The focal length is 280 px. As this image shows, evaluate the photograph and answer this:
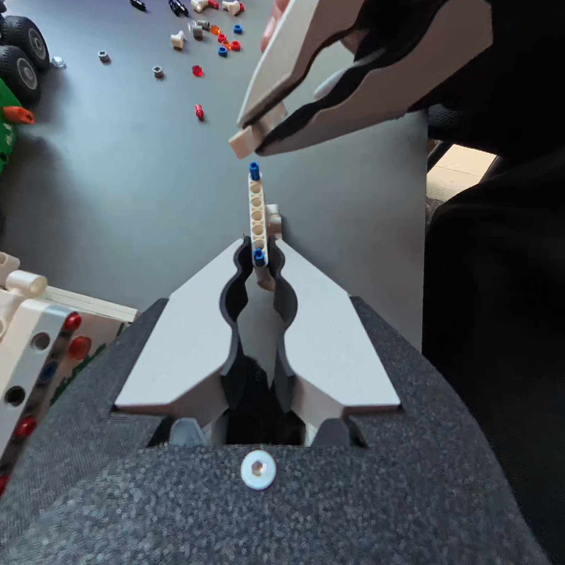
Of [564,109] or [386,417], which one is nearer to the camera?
[386,417]

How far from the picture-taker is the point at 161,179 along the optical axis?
0.182 meters

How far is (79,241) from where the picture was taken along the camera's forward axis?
0.527ft

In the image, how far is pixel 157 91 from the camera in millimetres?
207

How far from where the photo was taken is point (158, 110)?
7.92 inches

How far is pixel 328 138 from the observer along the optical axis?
0.387 ft

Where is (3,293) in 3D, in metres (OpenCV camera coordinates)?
(-0.091, 0.004, 0.086)

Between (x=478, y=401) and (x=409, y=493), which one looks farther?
(x=478, y=401)

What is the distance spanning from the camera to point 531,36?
0.120m

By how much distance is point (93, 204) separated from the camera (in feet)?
0.556

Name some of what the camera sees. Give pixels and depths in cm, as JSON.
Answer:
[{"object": "grey tabletop", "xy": [115, 161], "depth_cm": 18.2}]

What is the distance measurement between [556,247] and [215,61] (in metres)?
0.273

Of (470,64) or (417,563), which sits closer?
(417,563)

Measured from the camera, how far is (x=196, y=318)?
8.6cm

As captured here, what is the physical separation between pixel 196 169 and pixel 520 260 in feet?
0.804

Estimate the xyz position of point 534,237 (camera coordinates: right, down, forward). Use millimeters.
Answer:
(178, -33, 214)

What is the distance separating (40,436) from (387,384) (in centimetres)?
7.7

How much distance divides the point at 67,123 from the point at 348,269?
8.65 inches
